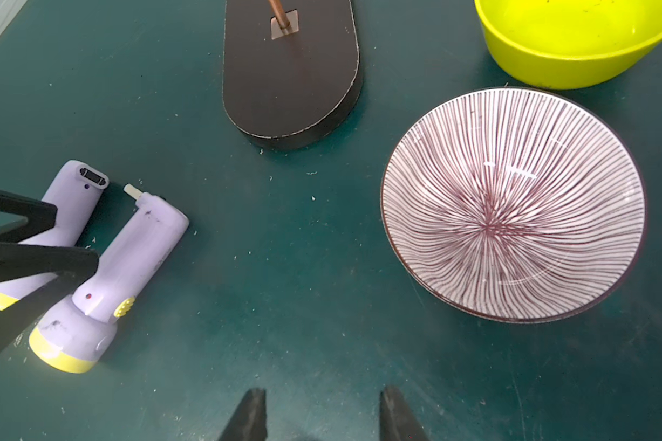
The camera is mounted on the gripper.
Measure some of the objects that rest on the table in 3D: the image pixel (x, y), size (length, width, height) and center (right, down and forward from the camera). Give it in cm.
striped bowl: [510, 205]; [12.1, 11.2, 5.4]; [9.4, -0.9, 21.0] cm

